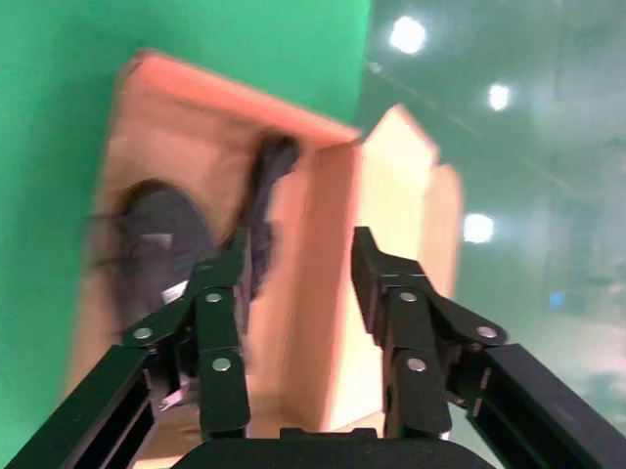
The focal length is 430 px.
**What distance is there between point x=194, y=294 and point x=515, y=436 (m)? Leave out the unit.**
0.084

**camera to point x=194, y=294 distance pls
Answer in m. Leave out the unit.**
0.118

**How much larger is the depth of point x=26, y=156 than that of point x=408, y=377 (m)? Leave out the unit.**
0.151

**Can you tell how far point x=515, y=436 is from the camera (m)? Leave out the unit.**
0.092

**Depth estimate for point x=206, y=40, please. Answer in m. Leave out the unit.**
0.319

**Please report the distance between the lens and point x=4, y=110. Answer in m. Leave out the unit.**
0.234

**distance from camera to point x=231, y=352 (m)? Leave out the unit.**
0.093

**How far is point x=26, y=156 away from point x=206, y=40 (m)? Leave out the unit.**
0.156

